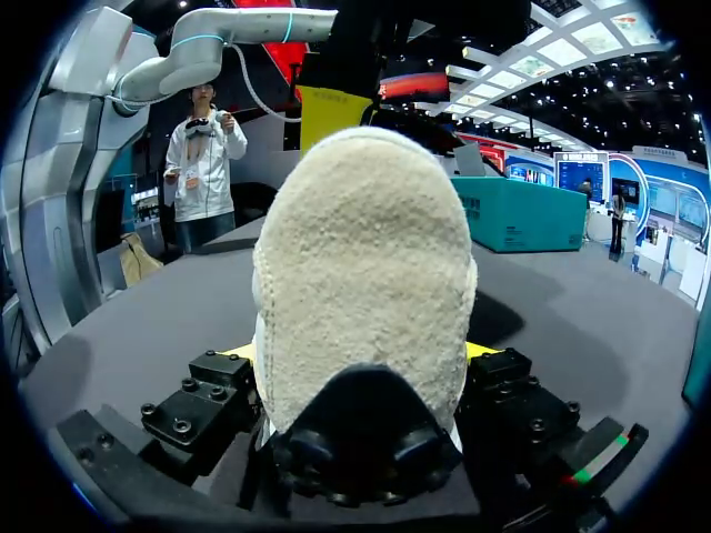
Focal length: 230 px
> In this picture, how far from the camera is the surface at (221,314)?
20 centimetres
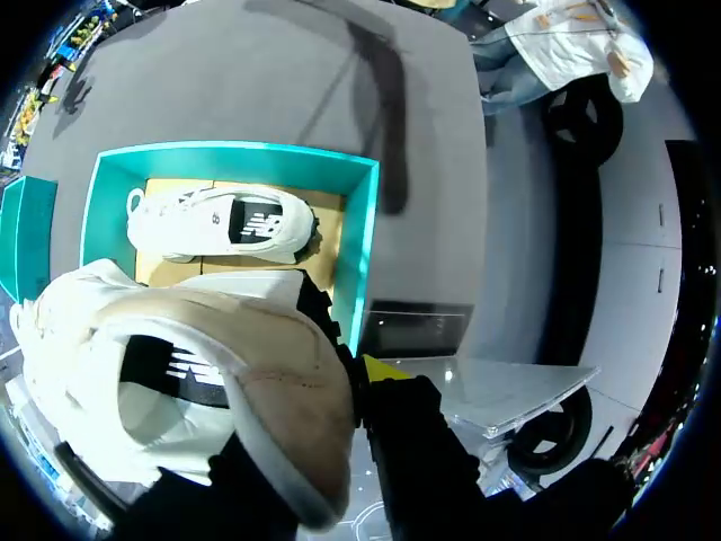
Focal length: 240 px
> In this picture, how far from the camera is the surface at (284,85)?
31 centimetres
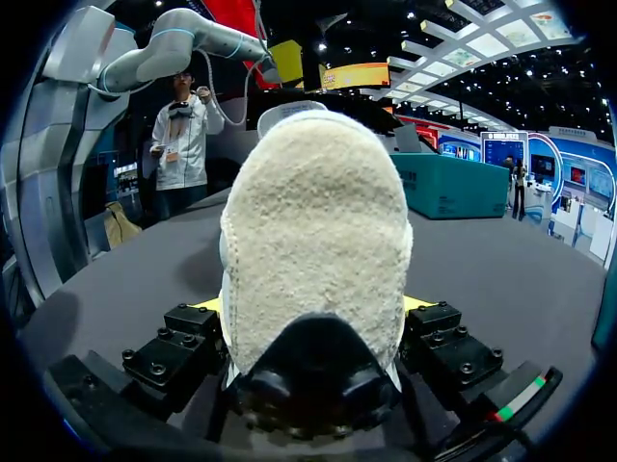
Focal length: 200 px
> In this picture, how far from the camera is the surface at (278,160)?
6 centimetres
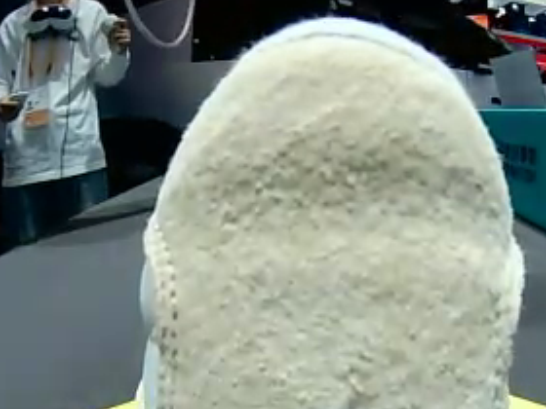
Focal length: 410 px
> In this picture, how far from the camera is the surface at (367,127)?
6 centimetres
